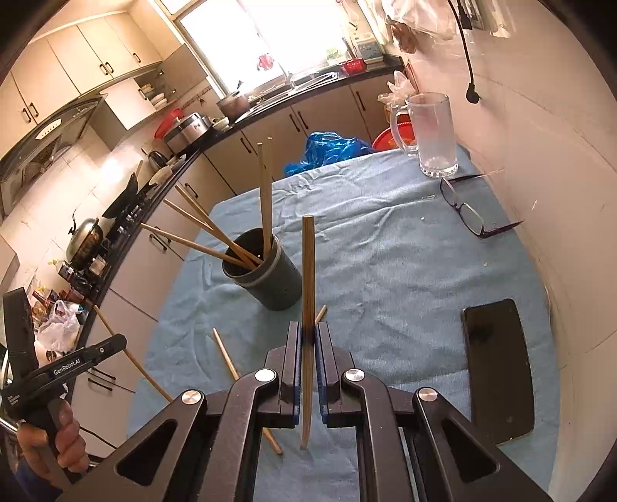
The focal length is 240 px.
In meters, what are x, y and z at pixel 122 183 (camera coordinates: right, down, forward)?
(-1.365, -0.622, 1.303)

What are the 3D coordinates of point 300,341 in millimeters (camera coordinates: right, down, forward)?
(-2, 33, 102)

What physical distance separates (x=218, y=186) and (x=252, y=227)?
4.236 feet

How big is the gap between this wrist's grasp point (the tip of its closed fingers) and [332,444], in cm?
17.8

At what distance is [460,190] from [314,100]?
1.164 metres

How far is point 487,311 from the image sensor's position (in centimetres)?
20.8

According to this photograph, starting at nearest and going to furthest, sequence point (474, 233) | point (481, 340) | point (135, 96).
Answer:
1. point (481, 340)
2. point (474, 233)
3. point (135, 96)

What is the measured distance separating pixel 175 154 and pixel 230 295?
5.237 ft

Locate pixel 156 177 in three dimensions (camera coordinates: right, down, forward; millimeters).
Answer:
(-1024, -617, 1329)

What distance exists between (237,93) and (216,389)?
6.198ft

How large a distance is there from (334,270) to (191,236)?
122.8cm

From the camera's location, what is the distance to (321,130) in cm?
127.9

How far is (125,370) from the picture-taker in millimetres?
769

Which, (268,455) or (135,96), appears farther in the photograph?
(135,96)

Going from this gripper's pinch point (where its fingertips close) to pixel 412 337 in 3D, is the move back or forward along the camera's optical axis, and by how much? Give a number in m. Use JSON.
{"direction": "forward", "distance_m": 0.115}

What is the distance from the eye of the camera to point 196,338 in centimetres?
38.8

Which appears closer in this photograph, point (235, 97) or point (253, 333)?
point (253, 333)

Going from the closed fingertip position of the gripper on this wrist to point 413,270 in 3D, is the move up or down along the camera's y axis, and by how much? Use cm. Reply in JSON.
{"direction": "up", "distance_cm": 3.1}

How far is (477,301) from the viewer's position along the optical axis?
22.8cm

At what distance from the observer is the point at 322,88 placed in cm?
105.8

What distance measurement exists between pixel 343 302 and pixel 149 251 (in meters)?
1.110

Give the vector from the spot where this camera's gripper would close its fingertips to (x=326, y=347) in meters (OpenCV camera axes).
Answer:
(0.008, -0.002, -0.033)

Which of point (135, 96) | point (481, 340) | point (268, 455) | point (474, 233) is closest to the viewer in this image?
point (481, 340)

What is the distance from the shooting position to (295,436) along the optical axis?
0.226 metres

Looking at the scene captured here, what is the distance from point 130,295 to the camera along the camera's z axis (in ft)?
2.915

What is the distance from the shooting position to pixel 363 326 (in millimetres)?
281

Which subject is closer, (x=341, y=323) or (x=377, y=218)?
(x=341, y=323)
